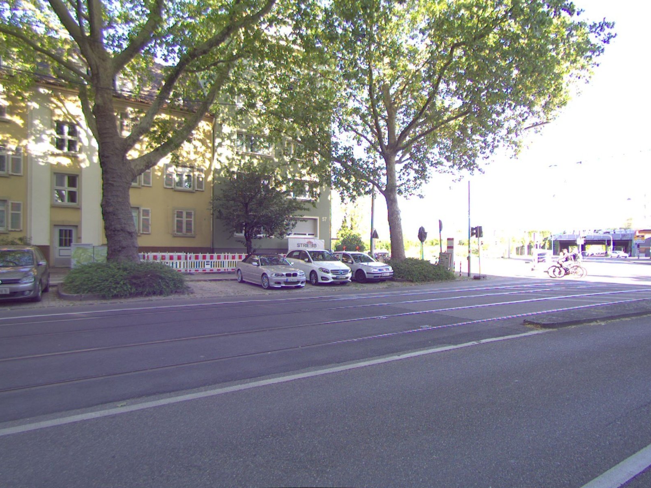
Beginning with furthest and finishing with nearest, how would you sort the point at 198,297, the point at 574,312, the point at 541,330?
the point at 198,297, the point at 574,312, the point at 541,330

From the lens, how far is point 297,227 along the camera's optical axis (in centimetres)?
3167

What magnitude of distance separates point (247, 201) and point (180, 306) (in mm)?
15594

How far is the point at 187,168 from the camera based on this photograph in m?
27.2

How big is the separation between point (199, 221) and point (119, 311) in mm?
19382

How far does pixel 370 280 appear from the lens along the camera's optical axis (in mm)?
19000

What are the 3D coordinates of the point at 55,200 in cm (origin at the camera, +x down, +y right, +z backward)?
(-242, -1554, -2256)

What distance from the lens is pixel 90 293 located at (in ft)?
39.4

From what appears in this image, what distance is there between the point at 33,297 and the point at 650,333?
1474 cm

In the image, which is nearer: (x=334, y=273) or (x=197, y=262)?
(x=334, y=273)

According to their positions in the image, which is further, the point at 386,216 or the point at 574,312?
the point at 386,216

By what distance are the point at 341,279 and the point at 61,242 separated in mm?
16827

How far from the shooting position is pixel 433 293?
12.9 meters

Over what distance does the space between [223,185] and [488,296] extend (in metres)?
20.6

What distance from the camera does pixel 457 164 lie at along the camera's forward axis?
2617cm

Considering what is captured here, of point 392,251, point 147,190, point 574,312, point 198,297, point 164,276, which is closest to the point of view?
point 574,312

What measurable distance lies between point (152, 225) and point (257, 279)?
41.5 ft

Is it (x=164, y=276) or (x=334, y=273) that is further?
(x=334, y=273)

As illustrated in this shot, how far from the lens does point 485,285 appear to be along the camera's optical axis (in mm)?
16007

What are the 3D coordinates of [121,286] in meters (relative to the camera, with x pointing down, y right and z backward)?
(1.29, -6.50, -12.51)

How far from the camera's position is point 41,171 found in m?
22.0

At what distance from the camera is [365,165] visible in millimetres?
20950

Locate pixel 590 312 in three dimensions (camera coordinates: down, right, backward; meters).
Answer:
(1.40, 5.58, -8.63)
